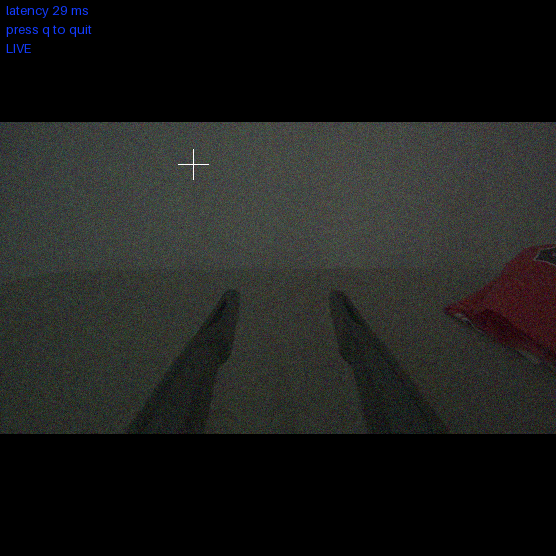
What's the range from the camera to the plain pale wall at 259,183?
0.485m

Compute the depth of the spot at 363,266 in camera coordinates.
0.620m

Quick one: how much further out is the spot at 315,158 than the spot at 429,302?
0.168m

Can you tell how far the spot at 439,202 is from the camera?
0.571m

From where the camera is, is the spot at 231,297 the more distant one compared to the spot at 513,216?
no

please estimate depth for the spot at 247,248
0.544m

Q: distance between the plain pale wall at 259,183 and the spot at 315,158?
0.131m

